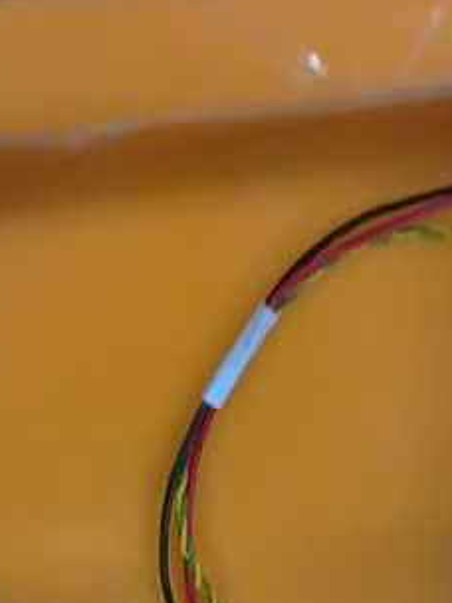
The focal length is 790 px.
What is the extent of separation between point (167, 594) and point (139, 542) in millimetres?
14

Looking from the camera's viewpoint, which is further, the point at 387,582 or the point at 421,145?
the point at 387,582

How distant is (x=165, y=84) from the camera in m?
0.090

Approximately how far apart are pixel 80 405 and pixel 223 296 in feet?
0.126

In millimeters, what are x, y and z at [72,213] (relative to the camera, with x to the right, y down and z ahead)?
(-31, -17, 157)

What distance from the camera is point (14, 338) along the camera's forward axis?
16.1 centimetres

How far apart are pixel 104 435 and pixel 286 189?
0.064 m

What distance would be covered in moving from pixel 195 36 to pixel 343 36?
0.016 metres

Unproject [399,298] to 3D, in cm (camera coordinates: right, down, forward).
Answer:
(3.6, 0.0, 16.5)

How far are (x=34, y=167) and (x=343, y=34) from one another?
0.266 ft

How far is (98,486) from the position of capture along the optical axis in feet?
0.557

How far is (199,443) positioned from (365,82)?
97mm

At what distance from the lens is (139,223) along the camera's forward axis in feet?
0.518

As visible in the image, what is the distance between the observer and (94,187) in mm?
156

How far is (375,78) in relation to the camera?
0.092 metres

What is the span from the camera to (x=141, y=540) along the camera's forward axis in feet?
0.569

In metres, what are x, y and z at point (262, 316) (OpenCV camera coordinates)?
(0.007, 0.003, 0.162)

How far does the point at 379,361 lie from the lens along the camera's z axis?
16.8 cm

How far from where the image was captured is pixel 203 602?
0.178m

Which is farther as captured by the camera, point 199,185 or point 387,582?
point 387,582
